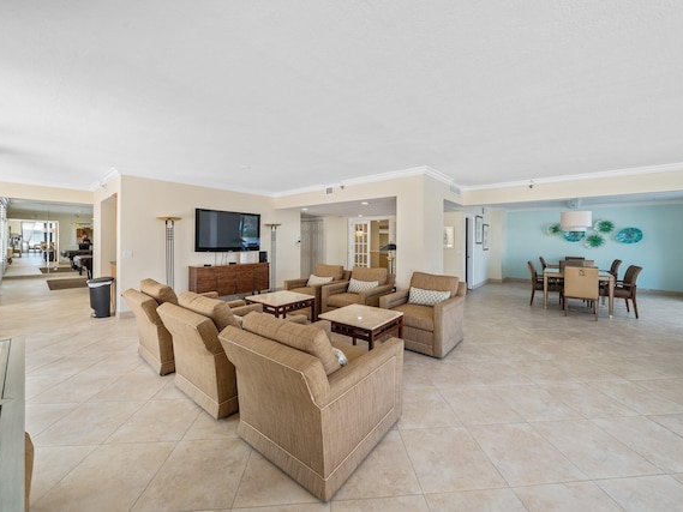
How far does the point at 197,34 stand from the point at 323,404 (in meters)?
2.12

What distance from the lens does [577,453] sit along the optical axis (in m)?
1.87

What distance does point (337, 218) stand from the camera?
31.3 ft

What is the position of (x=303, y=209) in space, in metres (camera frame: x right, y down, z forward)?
(-0.93, -1.16, 7.40)

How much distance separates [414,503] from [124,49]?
307 centimetres

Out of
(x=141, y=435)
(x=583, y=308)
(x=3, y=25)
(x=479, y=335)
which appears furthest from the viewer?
(x=583, y=308)

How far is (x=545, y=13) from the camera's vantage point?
1503 millimetres

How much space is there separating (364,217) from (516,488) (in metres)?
8.12

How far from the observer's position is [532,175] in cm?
507

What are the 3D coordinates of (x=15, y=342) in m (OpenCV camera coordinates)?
(-2.11, 0.56, 1.99)

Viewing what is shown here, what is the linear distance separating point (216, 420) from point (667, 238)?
1014 centimetres

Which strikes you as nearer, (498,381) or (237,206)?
(498,381)

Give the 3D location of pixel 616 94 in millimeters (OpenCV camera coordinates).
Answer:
(2168, -1276, 2300)

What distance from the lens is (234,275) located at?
621 cm

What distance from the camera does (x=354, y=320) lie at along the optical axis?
10.1 feet

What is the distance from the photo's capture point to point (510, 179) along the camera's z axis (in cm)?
536

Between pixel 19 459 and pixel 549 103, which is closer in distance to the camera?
pixel 19 459

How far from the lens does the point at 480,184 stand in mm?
5849

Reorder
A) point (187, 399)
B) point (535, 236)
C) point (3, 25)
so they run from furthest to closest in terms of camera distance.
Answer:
1. point (535, 236)
2. point (187, 399)
3. point (3, 25)

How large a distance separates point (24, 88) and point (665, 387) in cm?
596

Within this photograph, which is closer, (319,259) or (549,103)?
(549,103)

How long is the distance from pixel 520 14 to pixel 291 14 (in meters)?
1.17

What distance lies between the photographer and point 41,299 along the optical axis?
21.4 ft
